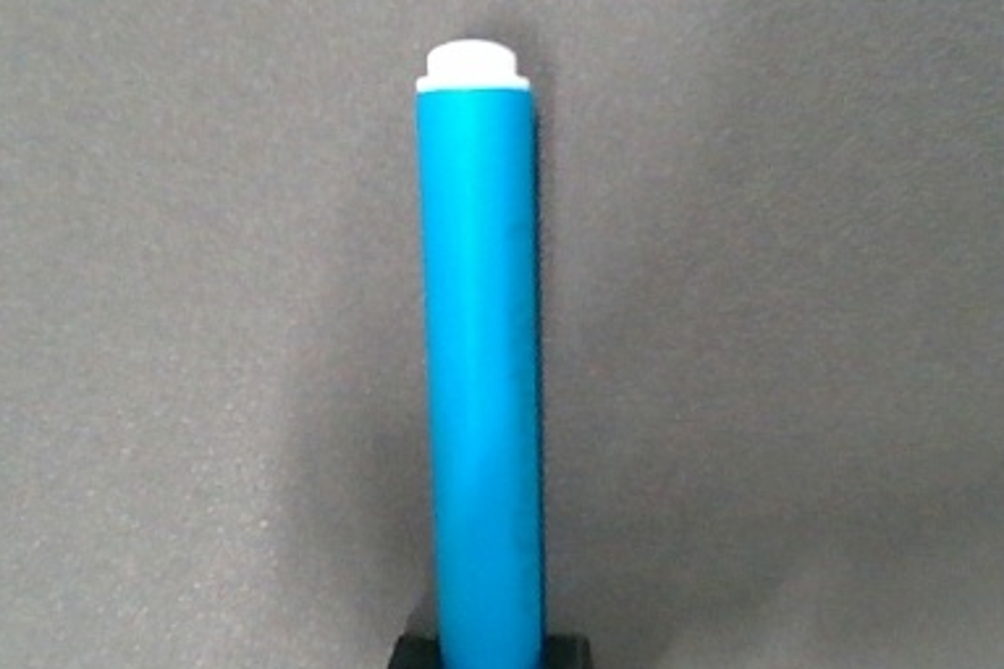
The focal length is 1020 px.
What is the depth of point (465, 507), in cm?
14.0
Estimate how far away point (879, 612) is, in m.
0.15
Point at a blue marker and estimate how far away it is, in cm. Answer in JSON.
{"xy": [473, 98], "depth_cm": 12.8}
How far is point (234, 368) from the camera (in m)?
0.15
